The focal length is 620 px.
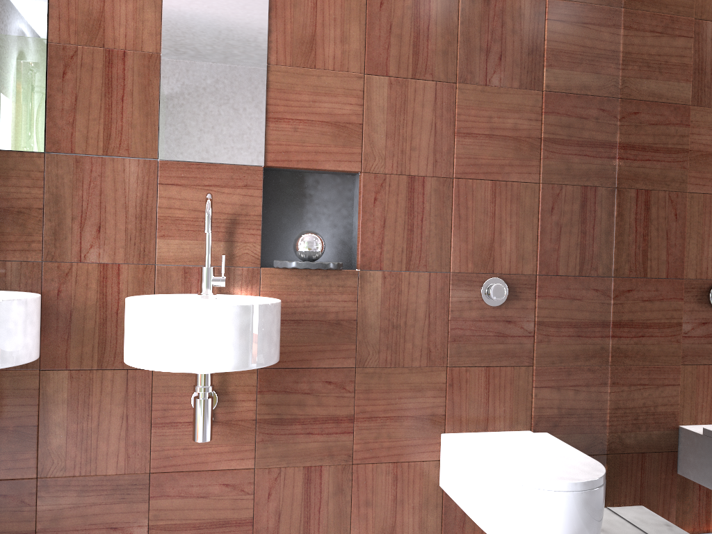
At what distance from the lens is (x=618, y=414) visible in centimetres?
215

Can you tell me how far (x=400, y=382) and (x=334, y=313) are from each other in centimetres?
32

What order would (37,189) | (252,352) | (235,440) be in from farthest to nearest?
(235,440) > (37,189) > (252,352)

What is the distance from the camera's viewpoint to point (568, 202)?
84.7 inches

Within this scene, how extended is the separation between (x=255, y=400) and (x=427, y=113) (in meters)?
1.09

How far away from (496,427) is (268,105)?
1.32 meters

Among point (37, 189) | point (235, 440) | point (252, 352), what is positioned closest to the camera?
point (252, 352)

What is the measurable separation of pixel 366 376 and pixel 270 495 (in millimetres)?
481

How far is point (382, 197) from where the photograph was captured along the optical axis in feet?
6.62

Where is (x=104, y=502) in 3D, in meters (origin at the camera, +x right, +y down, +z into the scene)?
(-0.75, 0.71, 1.85)

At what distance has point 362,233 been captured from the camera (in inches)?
79.0

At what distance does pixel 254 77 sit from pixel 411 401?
116 centimetres

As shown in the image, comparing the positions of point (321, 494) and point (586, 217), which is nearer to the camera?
point (321, 494)

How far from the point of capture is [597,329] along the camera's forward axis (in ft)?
7.17

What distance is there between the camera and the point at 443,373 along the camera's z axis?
6.82 ft

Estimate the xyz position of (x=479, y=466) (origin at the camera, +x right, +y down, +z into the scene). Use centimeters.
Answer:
(35, 57, 177)

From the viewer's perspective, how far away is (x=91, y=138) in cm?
182

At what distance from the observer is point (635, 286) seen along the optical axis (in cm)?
208

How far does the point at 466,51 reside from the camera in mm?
2067

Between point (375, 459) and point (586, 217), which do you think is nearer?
point (375, 459)

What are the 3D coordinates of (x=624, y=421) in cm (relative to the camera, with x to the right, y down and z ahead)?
(92, 53, 212)

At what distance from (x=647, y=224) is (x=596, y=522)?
3.17 feet

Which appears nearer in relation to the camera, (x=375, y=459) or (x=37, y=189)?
(x=37, y=189)
